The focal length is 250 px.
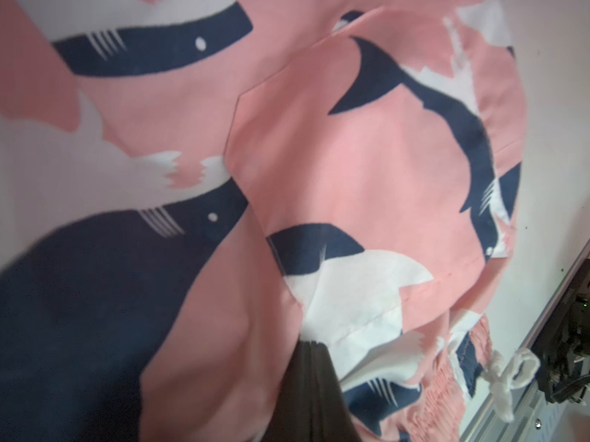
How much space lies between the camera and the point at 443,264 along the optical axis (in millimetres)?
109

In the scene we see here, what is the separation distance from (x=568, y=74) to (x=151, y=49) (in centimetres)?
45.5

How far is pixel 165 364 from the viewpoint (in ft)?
0.316

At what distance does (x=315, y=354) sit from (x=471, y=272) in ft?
0.282

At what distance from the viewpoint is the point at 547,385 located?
0.251 meters

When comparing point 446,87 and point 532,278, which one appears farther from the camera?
point 532,278

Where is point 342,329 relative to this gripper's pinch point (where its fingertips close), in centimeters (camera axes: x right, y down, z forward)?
(1.4, -0.6, 0.7)

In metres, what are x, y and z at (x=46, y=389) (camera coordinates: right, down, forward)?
(-0.078, 0.049, 0.083)

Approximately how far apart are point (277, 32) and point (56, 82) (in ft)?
0.262

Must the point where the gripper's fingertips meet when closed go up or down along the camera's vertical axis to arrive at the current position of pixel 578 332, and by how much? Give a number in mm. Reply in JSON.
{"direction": "down", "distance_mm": 72}

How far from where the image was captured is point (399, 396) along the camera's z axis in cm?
11.1

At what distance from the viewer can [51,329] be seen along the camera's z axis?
0.272 feet

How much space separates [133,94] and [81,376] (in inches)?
3.60

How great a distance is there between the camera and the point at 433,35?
0.297ft

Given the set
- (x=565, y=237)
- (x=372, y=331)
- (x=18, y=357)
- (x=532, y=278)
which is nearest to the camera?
(x=18, y=357)

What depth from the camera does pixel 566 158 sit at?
0.942ft

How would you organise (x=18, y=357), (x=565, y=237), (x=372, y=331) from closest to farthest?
(x=18, y=357) → (x=372, y=331) → (x=565, y=237)

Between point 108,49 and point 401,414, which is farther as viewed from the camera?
point 401,414

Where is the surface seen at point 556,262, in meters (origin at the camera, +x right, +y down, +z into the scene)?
(0.315, 0.046, 0.278)

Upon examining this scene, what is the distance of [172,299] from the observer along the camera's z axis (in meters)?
0.097

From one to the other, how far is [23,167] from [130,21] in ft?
0.189

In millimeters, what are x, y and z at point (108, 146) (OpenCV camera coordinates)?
(-64, -24, 89)

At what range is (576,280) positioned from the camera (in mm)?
299

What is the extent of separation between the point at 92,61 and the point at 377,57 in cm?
9.8

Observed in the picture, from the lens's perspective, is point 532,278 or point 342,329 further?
point 532,278

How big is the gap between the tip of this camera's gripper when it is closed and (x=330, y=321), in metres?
0.015

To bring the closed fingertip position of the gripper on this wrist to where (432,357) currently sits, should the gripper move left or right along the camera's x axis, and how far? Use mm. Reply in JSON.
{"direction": "right", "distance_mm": 60}
